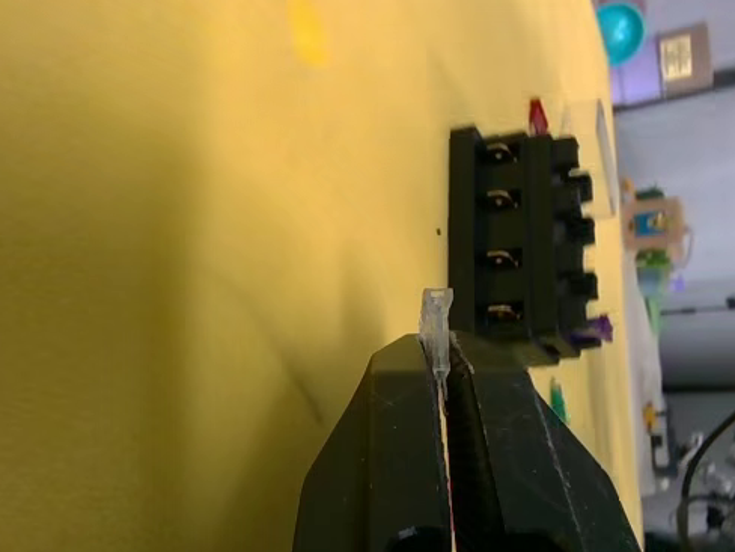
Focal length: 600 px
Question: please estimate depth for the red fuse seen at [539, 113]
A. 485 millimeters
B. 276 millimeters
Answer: B

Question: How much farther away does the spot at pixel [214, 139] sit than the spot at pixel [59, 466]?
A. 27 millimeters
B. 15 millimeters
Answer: A

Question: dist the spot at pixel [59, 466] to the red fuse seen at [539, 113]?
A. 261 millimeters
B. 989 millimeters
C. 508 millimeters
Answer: A

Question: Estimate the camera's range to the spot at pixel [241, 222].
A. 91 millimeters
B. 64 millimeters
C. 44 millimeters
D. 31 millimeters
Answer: A

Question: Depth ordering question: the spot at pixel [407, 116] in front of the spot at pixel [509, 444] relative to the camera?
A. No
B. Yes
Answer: A

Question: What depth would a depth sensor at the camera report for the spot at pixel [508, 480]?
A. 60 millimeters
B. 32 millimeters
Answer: A

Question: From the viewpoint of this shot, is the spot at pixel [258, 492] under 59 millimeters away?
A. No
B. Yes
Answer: A

